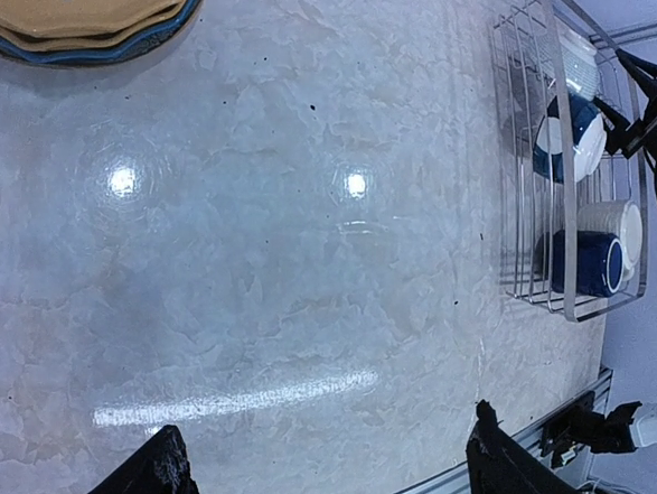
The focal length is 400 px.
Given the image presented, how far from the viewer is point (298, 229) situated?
0.323 m

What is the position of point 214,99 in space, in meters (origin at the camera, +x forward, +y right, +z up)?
(0.284, -0.088, 0.115)

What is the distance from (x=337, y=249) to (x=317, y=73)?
157 millimetres

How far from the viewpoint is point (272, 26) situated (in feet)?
0.998

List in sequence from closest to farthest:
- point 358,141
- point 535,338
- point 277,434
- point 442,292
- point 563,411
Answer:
point 277,434, point 358,141, point 442,292, point 535,338, point 563,411

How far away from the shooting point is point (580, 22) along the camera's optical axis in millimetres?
616

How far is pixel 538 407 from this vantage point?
1.747 ft

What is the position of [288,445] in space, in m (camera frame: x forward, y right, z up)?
(0.323, -0.036, -0.177)

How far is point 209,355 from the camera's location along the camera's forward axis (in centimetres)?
28.9

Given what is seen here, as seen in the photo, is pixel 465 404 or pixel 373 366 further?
pixel 465 404

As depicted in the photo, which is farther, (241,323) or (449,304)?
(449,304)

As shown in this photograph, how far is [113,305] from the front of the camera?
0.253 m

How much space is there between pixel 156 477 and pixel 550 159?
443 millimetres

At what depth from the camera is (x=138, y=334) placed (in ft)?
0.859

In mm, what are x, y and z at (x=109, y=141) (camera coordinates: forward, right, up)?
(247, -157, 76)

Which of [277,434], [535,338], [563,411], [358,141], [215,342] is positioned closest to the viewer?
[215,342]

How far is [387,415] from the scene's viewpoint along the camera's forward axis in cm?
37.6

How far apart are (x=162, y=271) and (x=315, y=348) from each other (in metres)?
0.144

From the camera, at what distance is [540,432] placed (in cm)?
54.4

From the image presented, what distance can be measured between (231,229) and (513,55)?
17.99 inches

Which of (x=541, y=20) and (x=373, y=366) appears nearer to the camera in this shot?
(x=373, y=366)

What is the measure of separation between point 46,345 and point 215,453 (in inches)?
6.34

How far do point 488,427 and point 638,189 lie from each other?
2.152 feet
